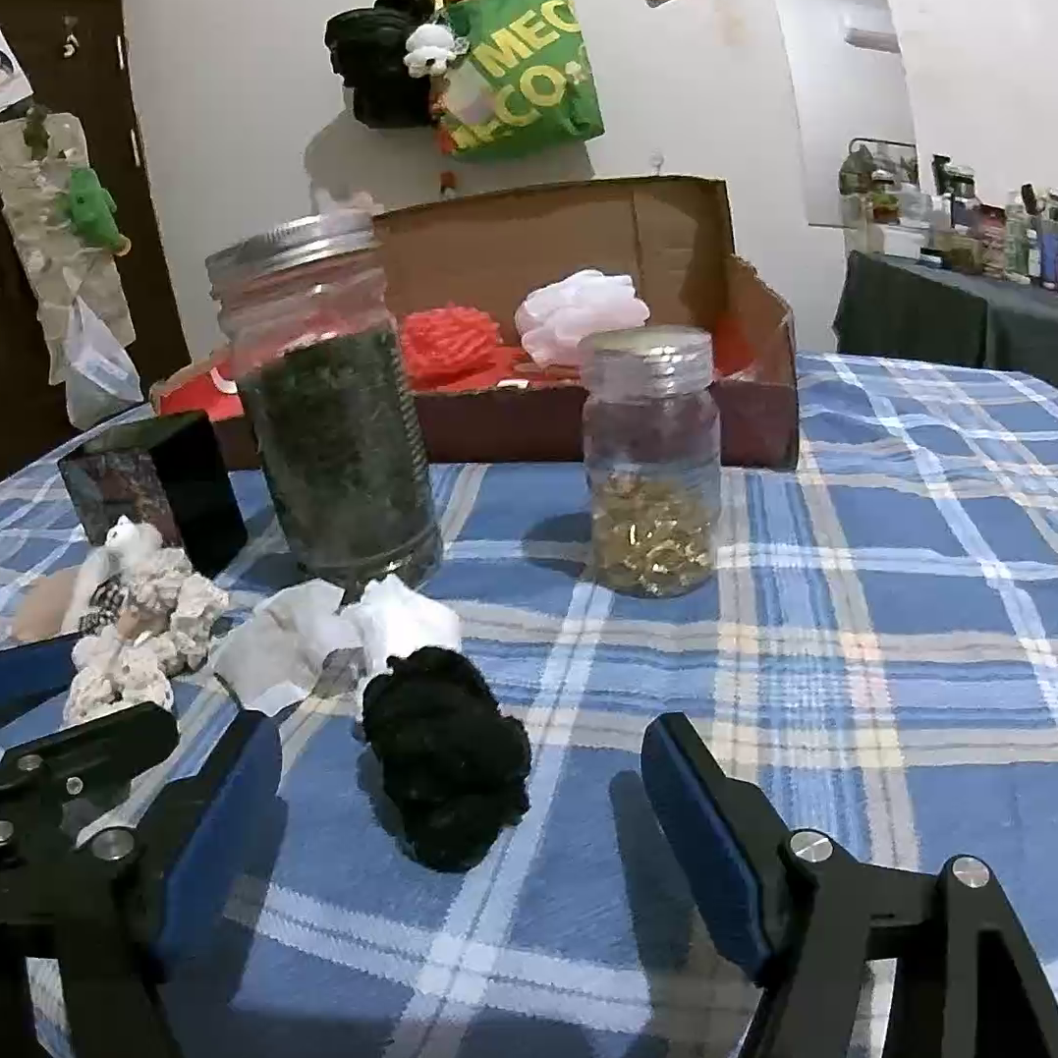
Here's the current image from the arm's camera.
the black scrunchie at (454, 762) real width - 30 mm
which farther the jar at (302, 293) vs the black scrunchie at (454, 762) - The jar
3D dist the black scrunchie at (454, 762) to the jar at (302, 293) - 134 mm
